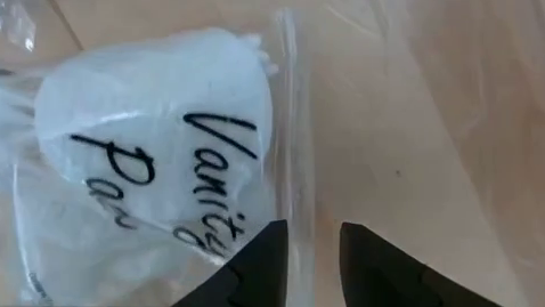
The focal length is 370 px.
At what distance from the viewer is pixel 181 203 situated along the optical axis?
9.9 cm

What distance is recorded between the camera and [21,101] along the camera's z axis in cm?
10.2

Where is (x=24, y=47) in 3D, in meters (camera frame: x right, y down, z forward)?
(-0.080, -0.034, 0.122)

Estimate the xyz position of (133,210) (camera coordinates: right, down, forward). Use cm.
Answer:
(-3.7, 1.5, 9.9)

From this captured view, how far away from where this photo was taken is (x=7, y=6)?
0.121 meters

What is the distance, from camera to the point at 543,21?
10.2 cm

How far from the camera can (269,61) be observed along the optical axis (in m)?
0.113

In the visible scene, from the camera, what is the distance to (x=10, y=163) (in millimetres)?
107

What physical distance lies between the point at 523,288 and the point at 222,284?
0.338ft

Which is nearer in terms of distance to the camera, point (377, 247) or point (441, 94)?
point (377, 247)

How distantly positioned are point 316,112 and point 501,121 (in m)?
0.054

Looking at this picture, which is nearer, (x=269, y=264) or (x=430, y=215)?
(x=269, y=264)

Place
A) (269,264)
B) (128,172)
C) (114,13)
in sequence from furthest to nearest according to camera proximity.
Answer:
(114,13), (128,172), (269,264)

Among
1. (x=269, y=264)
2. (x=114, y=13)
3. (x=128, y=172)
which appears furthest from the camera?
(x=114, y=13)

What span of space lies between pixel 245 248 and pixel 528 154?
88mm

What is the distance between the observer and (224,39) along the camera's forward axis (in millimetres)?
97

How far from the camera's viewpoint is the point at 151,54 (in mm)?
96

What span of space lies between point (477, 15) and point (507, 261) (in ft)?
0.247

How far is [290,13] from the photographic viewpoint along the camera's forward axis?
110 millimetres

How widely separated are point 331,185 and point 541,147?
6.2 centimetres

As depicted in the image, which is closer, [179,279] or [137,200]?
[137,200]

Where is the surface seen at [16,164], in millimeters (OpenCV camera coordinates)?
(-73, 3, 106)
